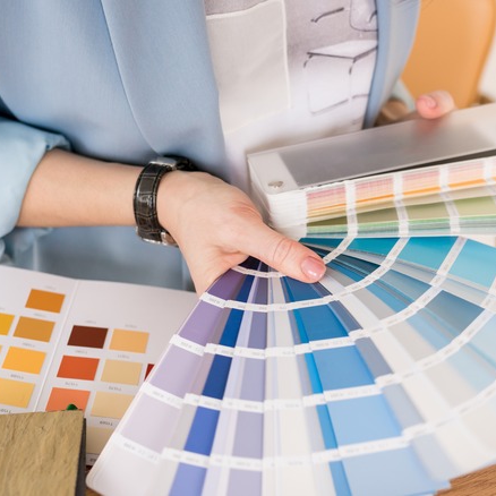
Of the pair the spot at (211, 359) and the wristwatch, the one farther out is the wristwatch.
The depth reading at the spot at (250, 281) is 61.5 cm.
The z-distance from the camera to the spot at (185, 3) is 60.3 cm.
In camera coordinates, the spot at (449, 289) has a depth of 59.6 cm.
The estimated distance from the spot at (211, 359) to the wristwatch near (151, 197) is 14.5 cm.
